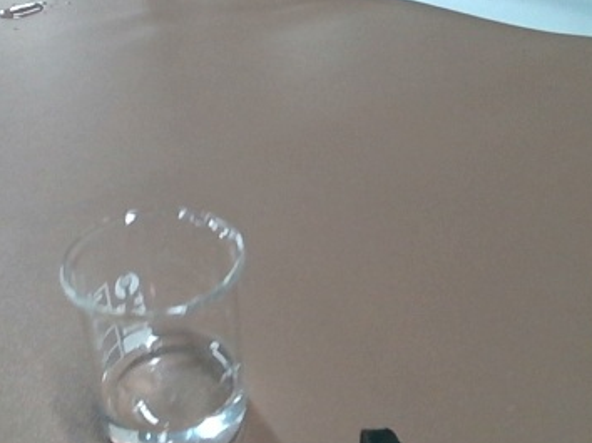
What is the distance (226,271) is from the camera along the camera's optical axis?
0.25 metres

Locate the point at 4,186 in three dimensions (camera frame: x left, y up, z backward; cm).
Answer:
(14.8, 1.8, -31.3)

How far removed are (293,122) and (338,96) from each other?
4.7cm

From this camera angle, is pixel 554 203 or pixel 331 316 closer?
pixel 331 316

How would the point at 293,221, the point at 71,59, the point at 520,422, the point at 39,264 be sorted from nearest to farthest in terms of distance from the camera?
1. the point at 520,422
2. the point at 39,264
3. the point at 293,221
4. the point at 71,59

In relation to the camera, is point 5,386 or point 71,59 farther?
point 71,59

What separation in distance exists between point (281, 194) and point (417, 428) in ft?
0.45

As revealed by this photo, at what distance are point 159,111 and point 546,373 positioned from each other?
264mm

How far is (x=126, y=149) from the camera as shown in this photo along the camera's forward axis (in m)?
0.35

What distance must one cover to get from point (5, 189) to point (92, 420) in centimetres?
16.4

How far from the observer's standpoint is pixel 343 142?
350mm

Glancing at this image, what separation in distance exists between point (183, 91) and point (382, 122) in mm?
132

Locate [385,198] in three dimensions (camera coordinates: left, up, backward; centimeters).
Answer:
(-4.0, 1.1, -30.2)

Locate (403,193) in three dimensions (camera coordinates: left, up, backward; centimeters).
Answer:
(-4.9, 1.3, -30.6)

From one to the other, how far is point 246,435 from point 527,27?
456 millimetres

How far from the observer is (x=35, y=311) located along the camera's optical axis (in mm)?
235

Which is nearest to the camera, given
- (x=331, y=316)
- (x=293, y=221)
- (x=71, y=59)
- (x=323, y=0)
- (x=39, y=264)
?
(x=331, y=316)

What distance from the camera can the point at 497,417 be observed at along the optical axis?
0.20 meters

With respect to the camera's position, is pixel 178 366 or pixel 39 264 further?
pixel 39 264

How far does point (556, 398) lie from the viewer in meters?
0.21

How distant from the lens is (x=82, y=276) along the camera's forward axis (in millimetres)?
243

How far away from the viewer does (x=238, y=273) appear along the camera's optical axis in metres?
0.24

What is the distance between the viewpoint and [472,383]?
210 millimetres
